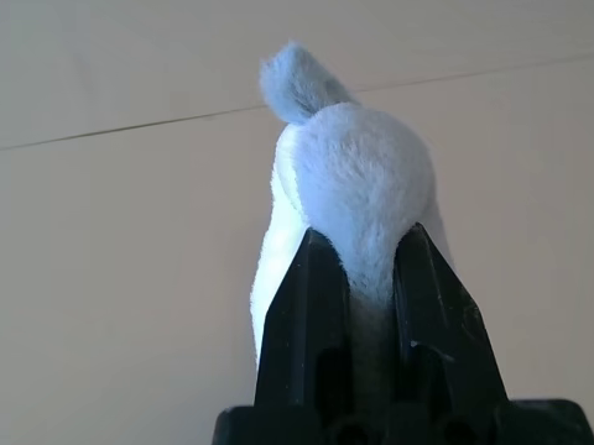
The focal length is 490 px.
**Taking depth into account, what's the distance between the small grey-white drawstring pouch at <350, 167> and the spot at pixel <467, 436> in cm?**
Approx. 6 centimeters

**Taking depth into account, what's the distance between the spot at pixel <469, 435> and the spot at pixel <275, 391> in cm?**
Approx. 3 centimeters

**Taking depth into account, what's the distance between the spot at pixel <335, 322> and the spot at pixel <448, 293> in cm?**
Approx. 2 centimeters

**Taking depth into account, what's the distance between the spot at pixel <468, 359> and the spot at pixel <281, 307> in cm?**
Approx. 3 centimeters

